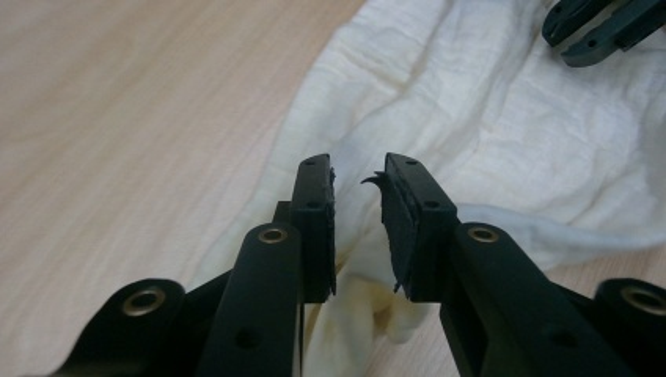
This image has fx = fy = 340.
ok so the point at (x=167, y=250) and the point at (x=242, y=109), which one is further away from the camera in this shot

The point at (x=242, y=109).

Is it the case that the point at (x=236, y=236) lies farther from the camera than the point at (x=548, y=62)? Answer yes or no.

No.

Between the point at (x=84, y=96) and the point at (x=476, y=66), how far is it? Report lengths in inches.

8.0 inches.

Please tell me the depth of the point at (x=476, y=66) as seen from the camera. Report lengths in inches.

6.9 inches.

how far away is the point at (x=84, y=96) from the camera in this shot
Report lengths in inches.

6.9 inches.

